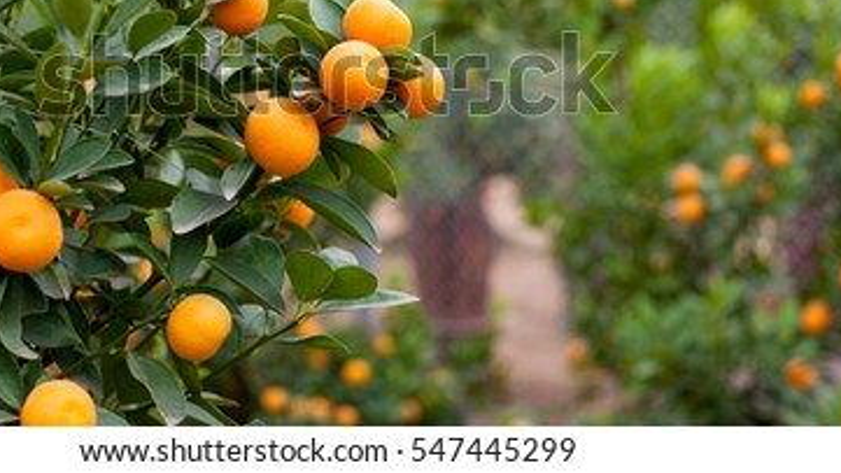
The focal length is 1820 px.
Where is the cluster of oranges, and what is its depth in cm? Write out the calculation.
Position in the image: (338, 80)
Edges: (245, 122), (411, 38)
Apparent span = sqrt((411 - 245)^2 + (122 - 38)^2) = 186 px
Actual span ≈ 9.1 cm
Depth = focal length * actual span / apparent span = 1820 * 9.1 / 186 = 89.0 cm
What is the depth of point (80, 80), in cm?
84.5
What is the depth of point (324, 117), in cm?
92.0
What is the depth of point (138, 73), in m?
0.86
